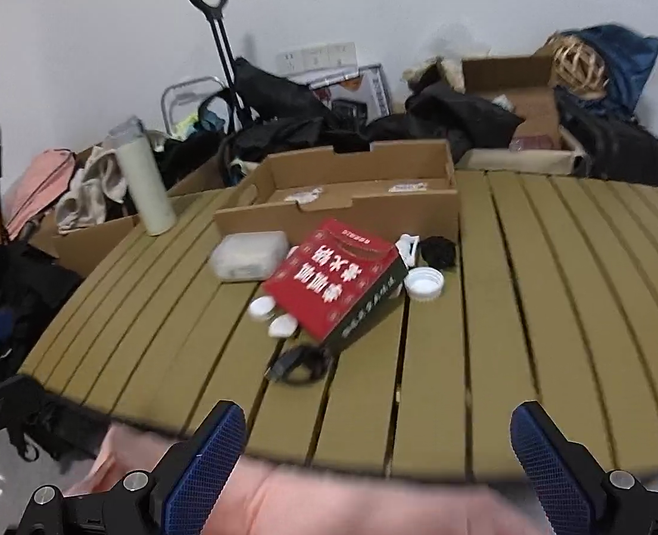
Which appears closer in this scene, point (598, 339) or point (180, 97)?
point (598, 339)

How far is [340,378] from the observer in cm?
30.5

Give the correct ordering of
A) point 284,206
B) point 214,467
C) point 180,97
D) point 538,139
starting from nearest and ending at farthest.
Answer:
point 214,467, point 284,206, point 538,139, point 180,97

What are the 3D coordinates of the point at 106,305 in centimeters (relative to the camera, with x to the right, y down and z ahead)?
(-34.7, 4.9, 49.0)

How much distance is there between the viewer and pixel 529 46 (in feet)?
2.656

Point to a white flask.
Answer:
[146,185]

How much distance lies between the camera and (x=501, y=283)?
35.8cm

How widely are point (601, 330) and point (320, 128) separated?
64.6cm

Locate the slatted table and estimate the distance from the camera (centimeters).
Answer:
(592, 286), 32.2 centimeters

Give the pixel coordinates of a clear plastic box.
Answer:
[248,255]

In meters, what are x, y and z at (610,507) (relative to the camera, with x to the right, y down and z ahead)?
(0.061, 0.052, 0.049)

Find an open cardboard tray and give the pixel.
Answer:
[339, 212]

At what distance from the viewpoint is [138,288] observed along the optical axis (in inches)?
19.85

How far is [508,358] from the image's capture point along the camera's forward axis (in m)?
0.281

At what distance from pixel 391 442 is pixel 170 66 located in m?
1.362

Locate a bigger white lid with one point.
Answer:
(424, 283)

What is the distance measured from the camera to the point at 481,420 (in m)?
0.242

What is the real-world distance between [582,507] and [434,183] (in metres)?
0.558

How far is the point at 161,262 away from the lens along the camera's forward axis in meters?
0.548

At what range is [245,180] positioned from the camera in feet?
1.815

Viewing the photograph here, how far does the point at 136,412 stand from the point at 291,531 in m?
0.206

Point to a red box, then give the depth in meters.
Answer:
[339,283], 0.336 meters
